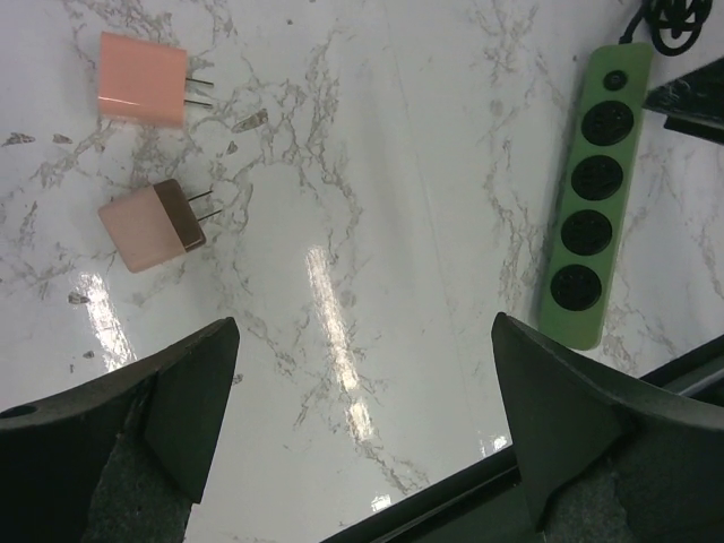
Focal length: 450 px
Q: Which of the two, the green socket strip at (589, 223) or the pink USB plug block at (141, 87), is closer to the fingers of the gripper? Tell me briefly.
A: Closer one's the pink USB plug block.
